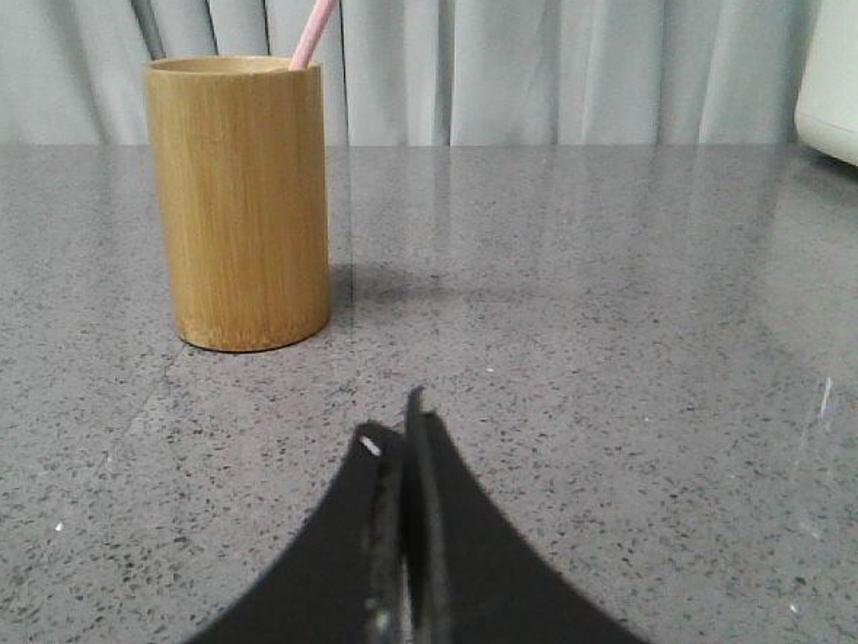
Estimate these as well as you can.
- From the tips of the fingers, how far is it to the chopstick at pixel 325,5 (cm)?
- About 24.2 centimeters
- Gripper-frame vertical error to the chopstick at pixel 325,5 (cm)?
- 7.2 centimeters up
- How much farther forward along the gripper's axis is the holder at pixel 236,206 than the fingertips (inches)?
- About 8.3 inches
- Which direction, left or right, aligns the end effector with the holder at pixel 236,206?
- Left
